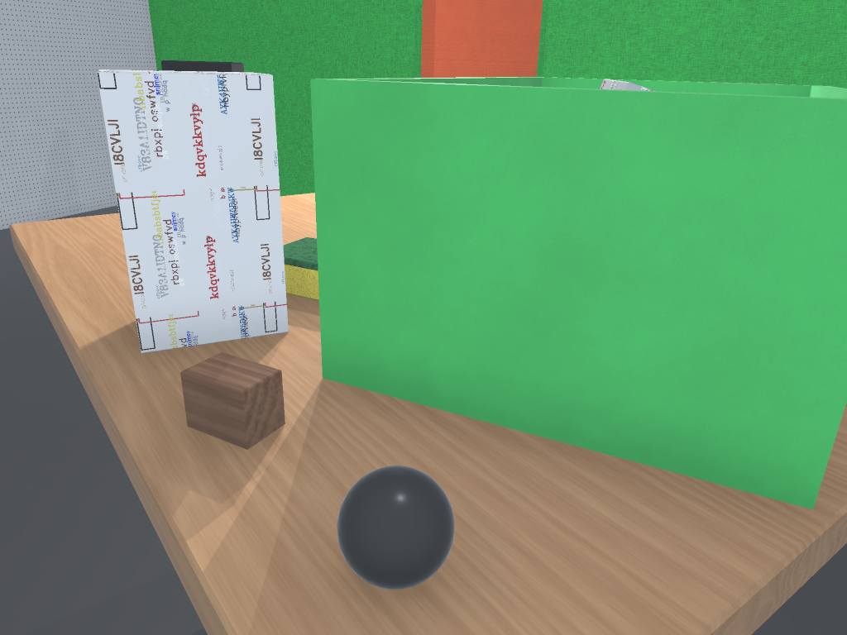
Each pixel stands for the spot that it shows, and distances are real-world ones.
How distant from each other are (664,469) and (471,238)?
0.145 m

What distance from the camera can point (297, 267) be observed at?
50.3 centimetres

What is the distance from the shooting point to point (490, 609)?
0.221 m

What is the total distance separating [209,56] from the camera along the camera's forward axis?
3.568 m

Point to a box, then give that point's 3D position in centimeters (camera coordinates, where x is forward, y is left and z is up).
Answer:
(198, 203), at (38.8, 14.0, 7.0)

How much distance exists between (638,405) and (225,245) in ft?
0.880

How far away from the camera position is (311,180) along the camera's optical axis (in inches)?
139.57

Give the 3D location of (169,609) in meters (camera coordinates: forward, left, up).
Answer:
(0.987, 0.399, -0.460)

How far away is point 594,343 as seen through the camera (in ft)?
0.973

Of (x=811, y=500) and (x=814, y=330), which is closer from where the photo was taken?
(x=814, y=330)

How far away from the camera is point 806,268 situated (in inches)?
9.74

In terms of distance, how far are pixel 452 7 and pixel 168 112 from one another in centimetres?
210.2

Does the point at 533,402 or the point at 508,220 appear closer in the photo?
the point at 508,220

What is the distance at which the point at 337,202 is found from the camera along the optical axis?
1.100 feet

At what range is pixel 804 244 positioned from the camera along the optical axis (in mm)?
245

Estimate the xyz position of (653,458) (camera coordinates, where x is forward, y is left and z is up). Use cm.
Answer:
(30.2, -11.1, -6.8)

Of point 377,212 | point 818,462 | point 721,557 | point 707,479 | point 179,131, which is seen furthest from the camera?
point 179,131

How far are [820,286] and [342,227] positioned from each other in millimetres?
223
